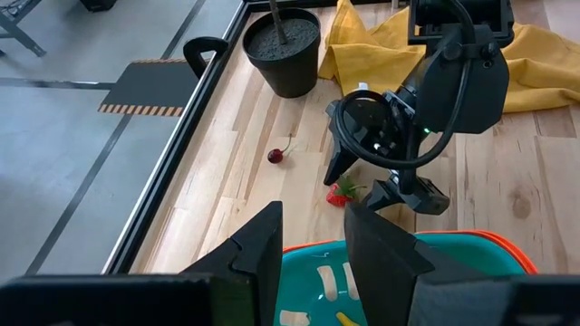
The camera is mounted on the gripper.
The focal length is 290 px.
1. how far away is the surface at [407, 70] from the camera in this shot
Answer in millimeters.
449 mm
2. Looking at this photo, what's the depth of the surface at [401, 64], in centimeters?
45.2 cm
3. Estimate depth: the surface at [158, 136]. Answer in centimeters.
174.7 cm
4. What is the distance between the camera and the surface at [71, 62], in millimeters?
2480 mm
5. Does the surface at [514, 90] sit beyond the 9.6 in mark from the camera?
yes
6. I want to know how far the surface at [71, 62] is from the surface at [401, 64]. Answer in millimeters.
2978 mm
